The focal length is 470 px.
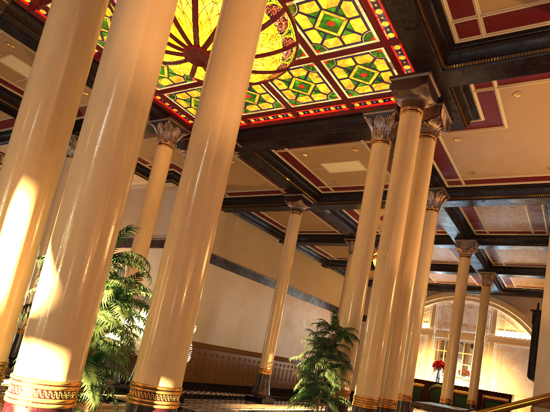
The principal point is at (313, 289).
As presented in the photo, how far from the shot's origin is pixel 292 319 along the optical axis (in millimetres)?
20565

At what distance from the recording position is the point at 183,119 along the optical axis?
10628mm

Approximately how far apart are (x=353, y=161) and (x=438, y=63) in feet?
14.8

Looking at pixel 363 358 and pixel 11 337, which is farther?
pixel 363 358

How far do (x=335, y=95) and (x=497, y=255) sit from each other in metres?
10.7

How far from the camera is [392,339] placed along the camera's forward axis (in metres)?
7.43

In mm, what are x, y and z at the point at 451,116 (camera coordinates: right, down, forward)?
(2428, -3042, 8228)

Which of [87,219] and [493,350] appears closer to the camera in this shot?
[87,219]

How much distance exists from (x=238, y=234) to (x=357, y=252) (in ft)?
31.7

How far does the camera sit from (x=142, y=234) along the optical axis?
9.81 m

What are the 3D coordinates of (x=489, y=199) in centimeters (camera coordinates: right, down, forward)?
(433, -221, 1146)

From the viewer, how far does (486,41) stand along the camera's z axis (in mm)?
6688

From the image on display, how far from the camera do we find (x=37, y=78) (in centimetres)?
325

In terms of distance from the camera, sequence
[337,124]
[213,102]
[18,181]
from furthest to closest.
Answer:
[337,124] > [213,102] > [18,181]

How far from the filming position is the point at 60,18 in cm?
332

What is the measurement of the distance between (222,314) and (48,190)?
1345 centimetres

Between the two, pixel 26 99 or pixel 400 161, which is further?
pixel 400 161

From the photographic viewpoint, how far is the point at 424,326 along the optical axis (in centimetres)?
2379

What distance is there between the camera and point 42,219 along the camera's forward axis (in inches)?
128

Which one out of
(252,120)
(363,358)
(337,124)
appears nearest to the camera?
(363,358)

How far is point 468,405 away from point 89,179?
17254 mm

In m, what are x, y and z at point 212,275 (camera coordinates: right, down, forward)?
(-3.40, -0.47, 16.01)

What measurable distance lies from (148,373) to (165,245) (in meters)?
0.94
